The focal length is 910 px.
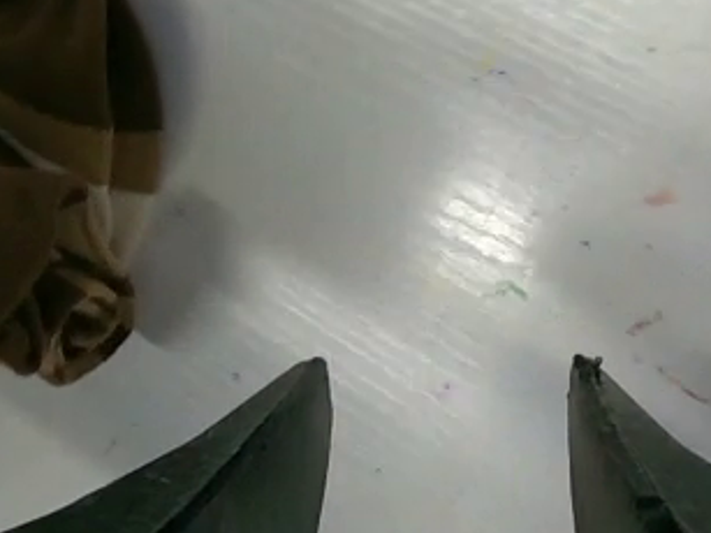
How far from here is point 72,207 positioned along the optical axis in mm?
210

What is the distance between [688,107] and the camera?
0.577 feet

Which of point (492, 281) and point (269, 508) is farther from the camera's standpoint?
point (492, 281)

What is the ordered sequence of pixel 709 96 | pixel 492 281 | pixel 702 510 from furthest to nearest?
pixel 492 281 → pixel 709 96 → pixel 702 510

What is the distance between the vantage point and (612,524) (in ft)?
0.310

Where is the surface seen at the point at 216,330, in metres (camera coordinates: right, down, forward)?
(-0.035, 0.016, 0.240)

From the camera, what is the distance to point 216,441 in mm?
110

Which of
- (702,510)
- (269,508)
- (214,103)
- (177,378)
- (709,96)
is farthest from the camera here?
(177,378)

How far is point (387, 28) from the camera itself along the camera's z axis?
20.2cm

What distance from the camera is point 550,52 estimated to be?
0.613ft

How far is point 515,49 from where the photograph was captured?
7.49 inches

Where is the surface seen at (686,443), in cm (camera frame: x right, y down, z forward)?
(7.1, 3.8, 18.9)

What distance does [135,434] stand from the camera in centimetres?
26.0

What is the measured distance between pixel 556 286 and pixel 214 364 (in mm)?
95

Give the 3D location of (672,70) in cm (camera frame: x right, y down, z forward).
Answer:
(6.3, -3.9, 17.6)

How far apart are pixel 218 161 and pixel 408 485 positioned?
0.092 metres

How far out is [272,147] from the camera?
22.2cm

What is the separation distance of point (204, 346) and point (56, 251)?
5.0cm

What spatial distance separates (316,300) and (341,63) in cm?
5.7

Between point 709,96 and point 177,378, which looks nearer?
point 709,96

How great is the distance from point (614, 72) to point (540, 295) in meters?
0.050

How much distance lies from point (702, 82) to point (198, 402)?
15.1 cm

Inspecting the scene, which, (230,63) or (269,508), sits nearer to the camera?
(269,508)
